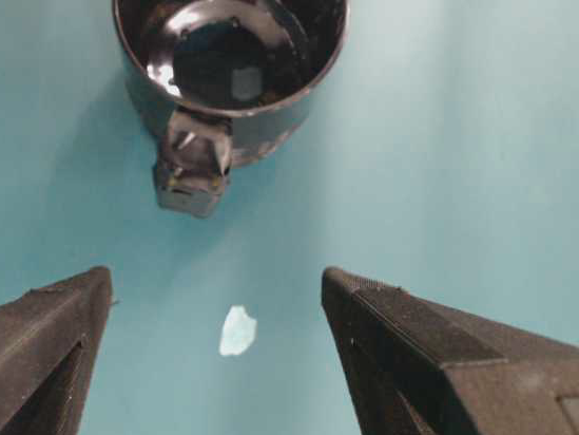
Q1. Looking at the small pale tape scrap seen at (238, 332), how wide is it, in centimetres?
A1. ~1.3 centimetres

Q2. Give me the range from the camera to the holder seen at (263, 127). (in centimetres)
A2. ~20.0 centimetres

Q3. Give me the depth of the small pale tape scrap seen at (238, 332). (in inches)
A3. ~9.6 inches

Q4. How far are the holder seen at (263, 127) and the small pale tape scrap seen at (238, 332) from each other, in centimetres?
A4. ~8.0 centimetres

